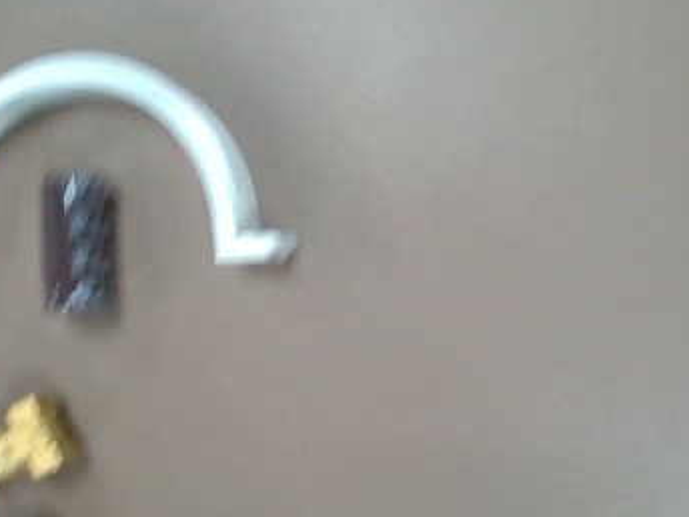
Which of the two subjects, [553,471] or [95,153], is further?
[95,153]

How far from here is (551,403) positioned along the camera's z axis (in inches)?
13.10

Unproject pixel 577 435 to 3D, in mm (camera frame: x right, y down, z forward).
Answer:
(98, 75, 331)

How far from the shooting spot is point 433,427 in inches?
13.39

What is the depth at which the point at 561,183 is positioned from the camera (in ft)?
1.097

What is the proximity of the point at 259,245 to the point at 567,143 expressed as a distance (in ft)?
0.449

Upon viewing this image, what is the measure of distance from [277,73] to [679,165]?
0.579ft

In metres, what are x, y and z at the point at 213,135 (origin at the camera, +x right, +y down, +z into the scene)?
(-0.058, -0.054, 0.344)

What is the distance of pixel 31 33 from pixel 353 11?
159 millimetres

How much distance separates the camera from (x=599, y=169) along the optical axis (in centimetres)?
33.2

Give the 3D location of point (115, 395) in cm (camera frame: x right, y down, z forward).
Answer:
(-11.0, 6.6, 36.3)

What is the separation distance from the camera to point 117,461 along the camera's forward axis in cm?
36.2

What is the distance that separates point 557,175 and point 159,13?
0.196 meters

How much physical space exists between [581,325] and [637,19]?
0.424 feet

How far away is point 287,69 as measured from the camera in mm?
354

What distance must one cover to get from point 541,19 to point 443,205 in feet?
0.290

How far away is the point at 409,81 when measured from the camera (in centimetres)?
34.5

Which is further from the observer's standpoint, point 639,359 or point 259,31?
point 259,31

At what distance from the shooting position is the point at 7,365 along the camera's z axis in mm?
373

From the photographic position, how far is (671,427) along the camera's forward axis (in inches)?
12.81
